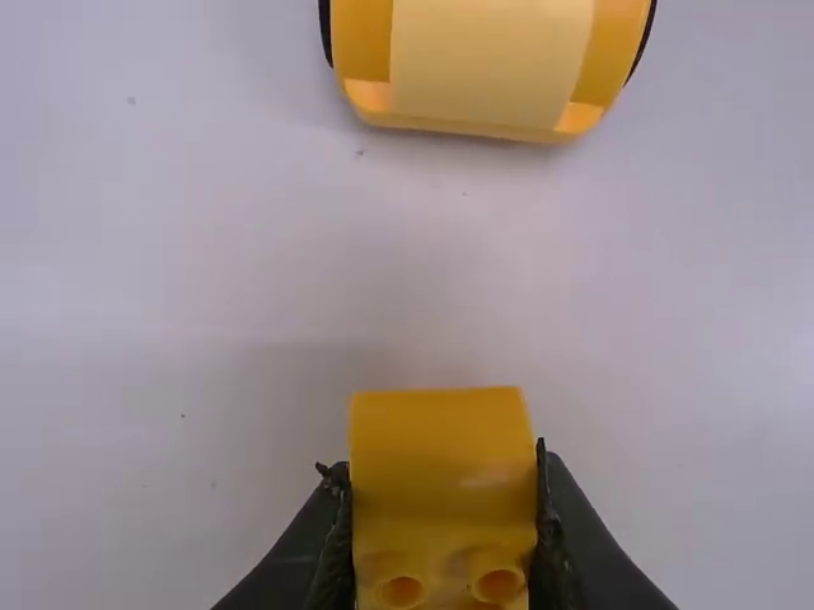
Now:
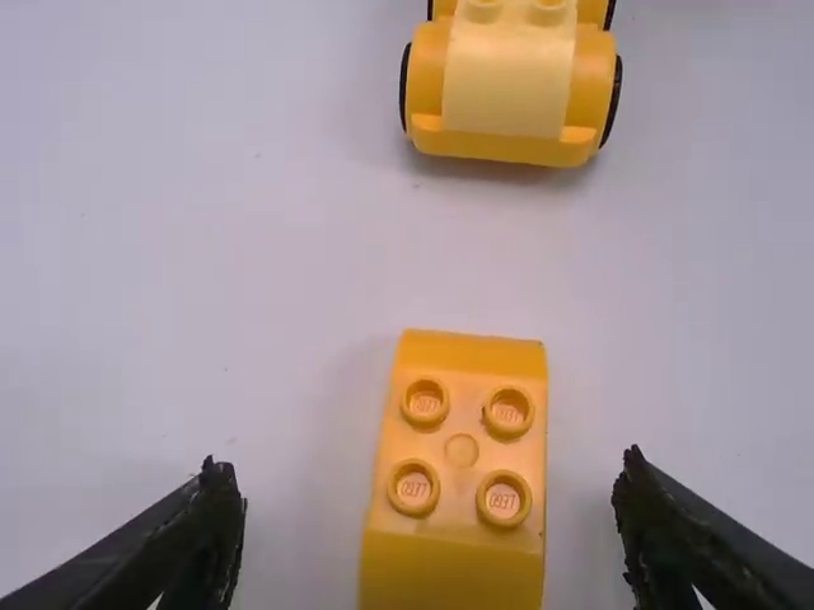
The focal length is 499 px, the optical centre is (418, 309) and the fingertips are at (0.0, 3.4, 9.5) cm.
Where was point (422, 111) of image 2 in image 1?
[360, 78]
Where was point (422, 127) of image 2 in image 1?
[361, 105]
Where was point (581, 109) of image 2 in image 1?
[594, 78]
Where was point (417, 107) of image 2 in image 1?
[352, 73]
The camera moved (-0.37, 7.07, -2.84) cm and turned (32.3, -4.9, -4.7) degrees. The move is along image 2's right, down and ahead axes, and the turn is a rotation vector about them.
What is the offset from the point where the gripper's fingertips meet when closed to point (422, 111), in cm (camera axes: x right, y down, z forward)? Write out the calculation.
Same point in image 1: (360, 78)
Lens distortion: small
Without the rotation = (360, 78) rotated by (-32.3, 4.9, 4.7) degrees = (413, 373)
Parallax in y = 373 - 111 = 262 px
Pixels from centre = 373 - 309 = 64 px
Depth = (focal length * move down - pixels from centre * move ahead) / parallax = (499 * 7.07 - 64 * (-2.84)) / 262 = (3527.93 - (-181.76)) / 262 = 3709.69 / 262 = 14.2 cm
Right of the camera = (x - centre x) * depth / focal length = (422 - 418) * 14.2 / 499 = 0.1 cm
Down from the camera = (y - centre y) * depth / focal length = (111 - 309) * 14.2 / 499 = -5.6 cm
From the fingertips = (right, down, depth) - fingertips = (0.1, -5.6, 14.2) - (0.0, 3.4, 9.5) = (0.1, -9.0, 4.7) cm
If I closed now, would that point be between the fingertips? no
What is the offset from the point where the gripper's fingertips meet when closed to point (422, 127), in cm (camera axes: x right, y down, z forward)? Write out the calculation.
Same point in image 1: (361, 105)
Lens distortion: small
Without the rotation = (361, 105) rotated by (-32.3, 4.9, 4.7) degrees = (412, 396)
Parallax in y = 396 - 127 = 269 px
Pixels from centre = 396 - 309 = 87 px
Depth = (focal length * move down - pixels from centre * move ahead) / parallax = (499 * 7.07 - 87 * (-2.84)) / 269 = (3527.93 - (-247.08)) / 269 = 3775.01 / 269 = 14.0 cm
Right of the camera = (x - centre x) * depth / focal length = (422 - 418) * 14.0 / 499 = 0.1 cm
Down from the camera = (y - centre y) * depth / focal length = (127 - 309) * 14.0 / 499 = -5.1 cm
From the fingertips = (right, down, depth) - fingertips = (0.1, -5.1, 14.0) - (0.0, 3.4, 9.5) = (0.1, -8.5, 4.5) cm
If I closed now, would that point be between the fingertips? no
